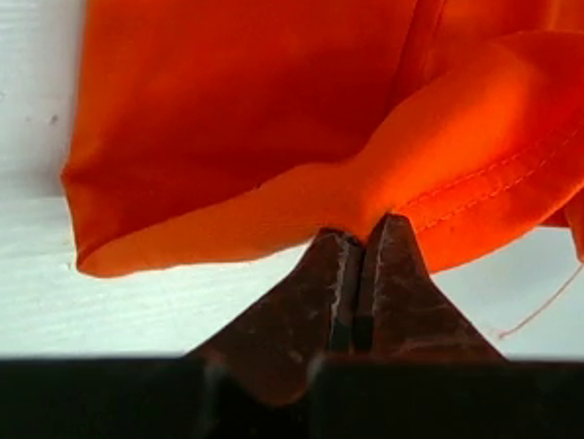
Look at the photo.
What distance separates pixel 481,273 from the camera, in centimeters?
The depth is 38.1 centimeters.
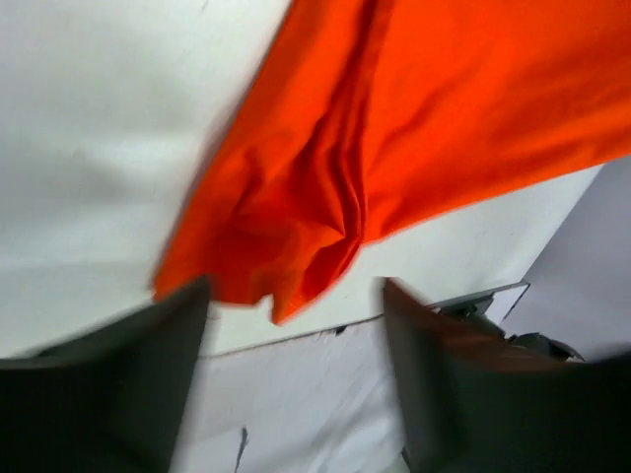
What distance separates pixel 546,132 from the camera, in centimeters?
The depth is 31.9 centimeters.
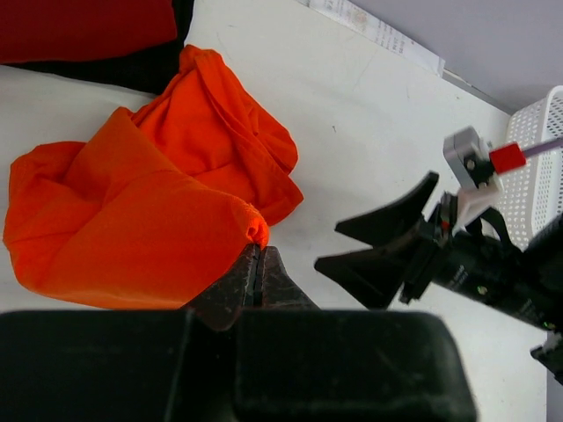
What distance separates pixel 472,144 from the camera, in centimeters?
The depth is 24.9 centimeters.
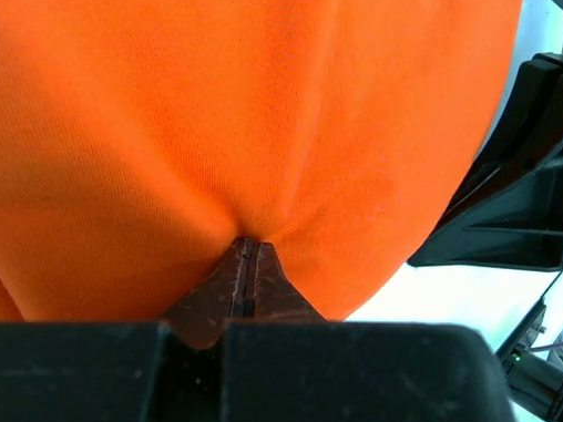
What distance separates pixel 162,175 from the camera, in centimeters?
The depth is 11.6 centimeters.
